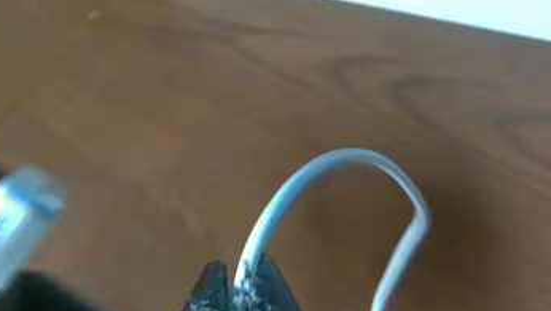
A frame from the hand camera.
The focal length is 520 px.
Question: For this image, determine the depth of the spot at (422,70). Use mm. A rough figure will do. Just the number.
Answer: 577

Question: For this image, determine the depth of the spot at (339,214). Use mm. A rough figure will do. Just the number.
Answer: 525

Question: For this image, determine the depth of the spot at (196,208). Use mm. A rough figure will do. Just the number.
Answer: 600

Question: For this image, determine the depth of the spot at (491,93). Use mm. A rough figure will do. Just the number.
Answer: 531

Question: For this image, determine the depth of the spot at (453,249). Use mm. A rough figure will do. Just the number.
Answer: 467

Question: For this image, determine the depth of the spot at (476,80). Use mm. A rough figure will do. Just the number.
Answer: 544

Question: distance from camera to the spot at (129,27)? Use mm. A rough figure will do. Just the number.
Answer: 864

